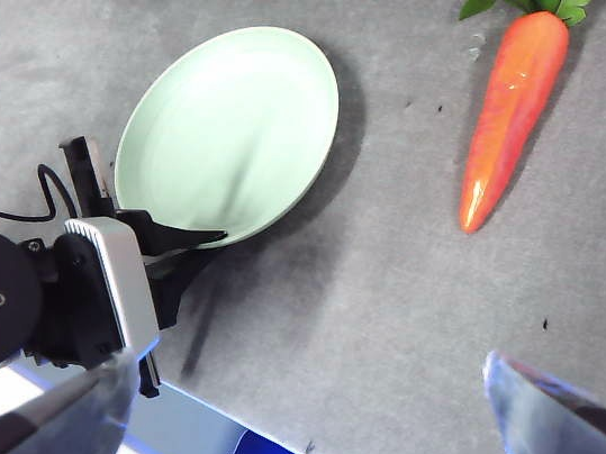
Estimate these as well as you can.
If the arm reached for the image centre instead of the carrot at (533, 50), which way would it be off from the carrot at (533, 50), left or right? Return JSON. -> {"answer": "left"}
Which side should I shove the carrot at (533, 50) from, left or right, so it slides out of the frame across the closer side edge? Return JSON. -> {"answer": "left"}
